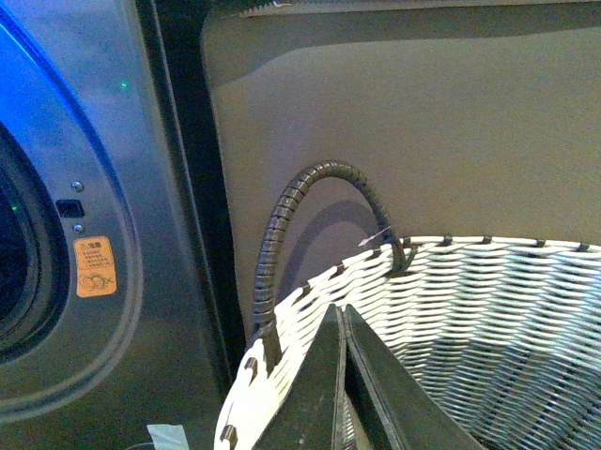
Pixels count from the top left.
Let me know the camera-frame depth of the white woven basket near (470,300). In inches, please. 13.2
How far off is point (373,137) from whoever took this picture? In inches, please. 10.9
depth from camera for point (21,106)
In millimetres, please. 252
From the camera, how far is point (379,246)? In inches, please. 11.4
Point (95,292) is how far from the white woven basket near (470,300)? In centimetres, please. 33.5
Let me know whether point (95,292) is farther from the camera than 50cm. no
